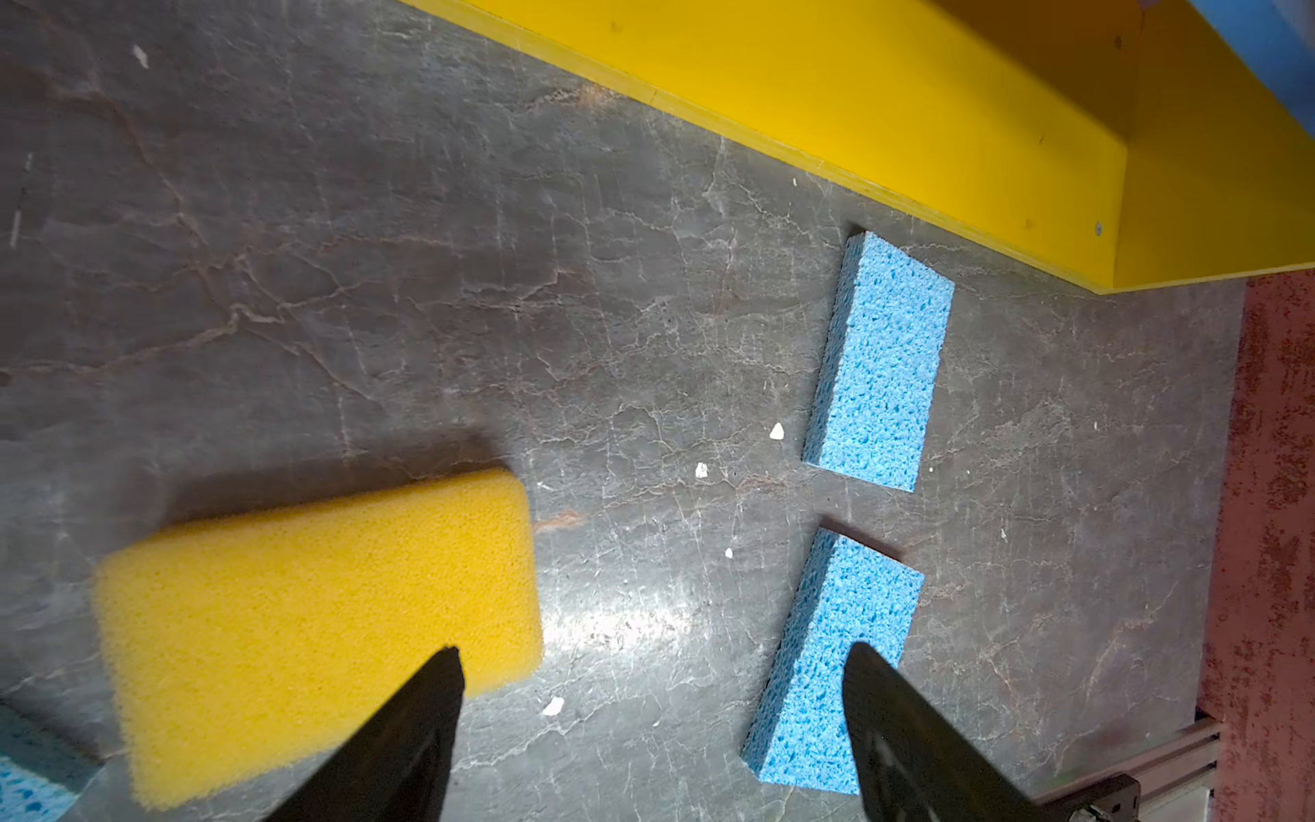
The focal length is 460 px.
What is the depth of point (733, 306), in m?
0.227
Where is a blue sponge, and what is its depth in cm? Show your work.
Pixel: (865, 435)
Edges: (856, 477), (904, 254)
Size in pixels = √((904 - 856)² + (477 - 254)²) = 228 px
Real size ≈ 11.8 cm
Distance from the camera = focal length · real size / size in pixels = 460 · 11.8 / 228 = 23.8 cm
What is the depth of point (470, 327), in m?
0.179
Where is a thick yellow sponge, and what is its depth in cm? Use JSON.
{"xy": [271, 618], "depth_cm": 13.5}
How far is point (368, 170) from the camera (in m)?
0.163
